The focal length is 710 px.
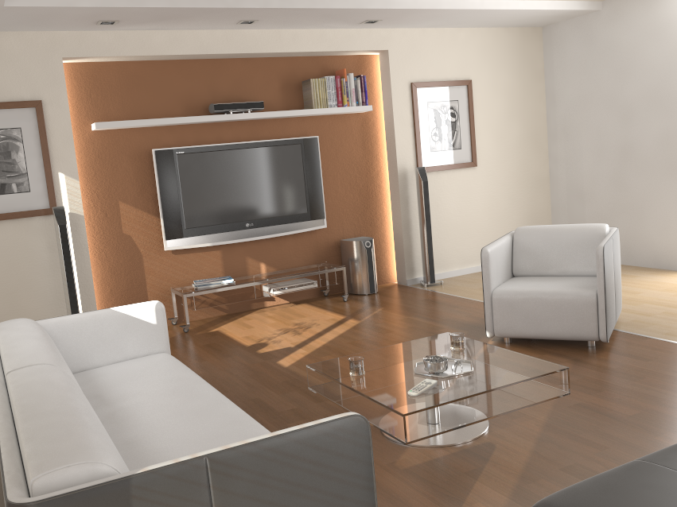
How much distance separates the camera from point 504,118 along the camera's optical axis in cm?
753

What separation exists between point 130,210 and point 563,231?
3514 mm

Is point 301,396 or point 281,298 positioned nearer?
point 301,396

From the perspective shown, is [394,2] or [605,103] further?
[605,103]

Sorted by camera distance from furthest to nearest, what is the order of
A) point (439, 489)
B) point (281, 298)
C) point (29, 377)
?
1. point (281, 298)
2. point (439, 489)
3. point (29, 377)

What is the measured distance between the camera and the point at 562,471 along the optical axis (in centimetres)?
289

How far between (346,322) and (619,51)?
379 centimetres

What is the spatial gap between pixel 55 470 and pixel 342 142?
5599mm

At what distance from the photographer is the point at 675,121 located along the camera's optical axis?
6.47m

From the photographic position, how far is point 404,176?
6998mm

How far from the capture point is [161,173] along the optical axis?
19.7 ft

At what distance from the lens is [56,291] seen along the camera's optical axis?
5.53 m

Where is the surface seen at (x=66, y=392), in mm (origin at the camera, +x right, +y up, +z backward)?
(-850, -434, -2173)

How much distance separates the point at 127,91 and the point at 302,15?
1.61 metres

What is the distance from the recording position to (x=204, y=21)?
5.62m

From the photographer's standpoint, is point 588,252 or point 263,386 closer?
point 263,386

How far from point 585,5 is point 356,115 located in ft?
7.94

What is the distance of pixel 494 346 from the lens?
367cm

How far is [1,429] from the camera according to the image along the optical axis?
1.99 meters

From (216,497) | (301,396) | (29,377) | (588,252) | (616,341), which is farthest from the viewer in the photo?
(588,252)

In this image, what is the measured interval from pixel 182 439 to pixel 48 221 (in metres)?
3.51

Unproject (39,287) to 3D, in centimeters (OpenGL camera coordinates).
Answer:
(-236, -27, -547)

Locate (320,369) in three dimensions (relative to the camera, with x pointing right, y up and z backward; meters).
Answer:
(-0.09, -0.58, -3.54)
